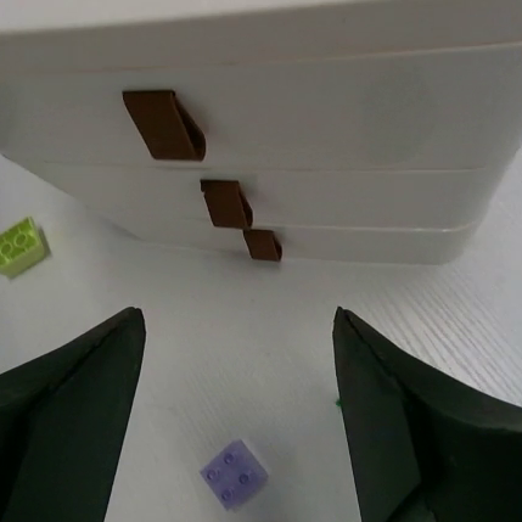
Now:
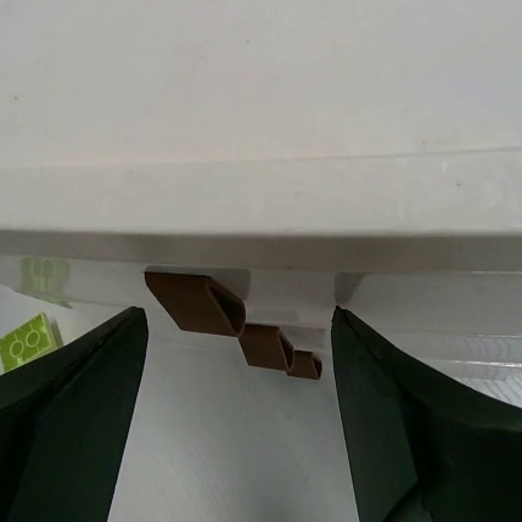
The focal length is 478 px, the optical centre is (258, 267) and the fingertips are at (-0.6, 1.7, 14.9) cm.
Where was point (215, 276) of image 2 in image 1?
[178, 92]
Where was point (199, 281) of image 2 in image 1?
[166, 98]
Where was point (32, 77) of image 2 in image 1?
out of view
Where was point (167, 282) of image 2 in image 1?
[141, 103]
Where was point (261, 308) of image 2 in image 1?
[220, 153]
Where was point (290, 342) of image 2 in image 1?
[249, 205]
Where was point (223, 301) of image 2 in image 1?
[186, 127]
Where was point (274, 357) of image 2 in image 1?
[235, 211]
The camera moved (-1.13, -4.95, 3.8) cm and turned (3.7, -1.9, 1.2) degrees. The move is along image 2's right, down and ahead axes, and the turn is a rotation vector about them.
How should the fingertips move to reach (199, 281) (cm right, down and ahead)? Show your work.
Same point in image 1: (166, 98)
Lens distortion: small
Corrected for the turn = (166, 98) rotated by (-3.7, 1.9, -1.2) degrees = (181, 135)
Parallax in y = 135 - 281 = -146 px
Pixels from centre = 135 - 267 = -132 px
Depth = (focal length * move down - pixels from centre * move ahead) / parallax = (478 * (-4.95) - (-132) * 3.8) / (-146) = (-2366.1 - (-501.6)) / (-146) = -1864.5 / (-146) = 12.8 cm
Right of the camera = (x - centre x) * depth / focal length = (199 - 258) * 12.8 / 478 = -1.6 cm
Down from the camera = (y - centre y) * depth / focal length = (281 - 267) * 12.8 / 478 = 0.4 cm
Offset = (right, down, depth) - fingertips = (-1.6, 0.4, 12.8) - (-0.6, 1.7, 14.9) = (-1.0, -1.3, -2.1) cm
Would closing now pinch that exact spot? no
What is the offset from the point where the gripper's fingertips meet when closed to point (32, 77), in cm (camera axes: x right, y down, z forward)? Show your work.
Same point in image 1: out of view, so can't triangulate
Depth by eye ~ 13.7 cm
Right of the camera = (x - centre x) * depth / focal length = (32 - 258) * 13.7 / 478 = -6.5 cm
Down from the camera = (y - centre y) * depth / focal length = (77 - 267) * 13.7 / 478 = -5.4 cm
Offset = (right, down, depth) - fingertips = (-6.5, -5.4, 13.7) - (-0.6, 1.7, 14.9) = (-5.9, -7.1, -1.2) cm
Would closing now pinch that exact spot? no
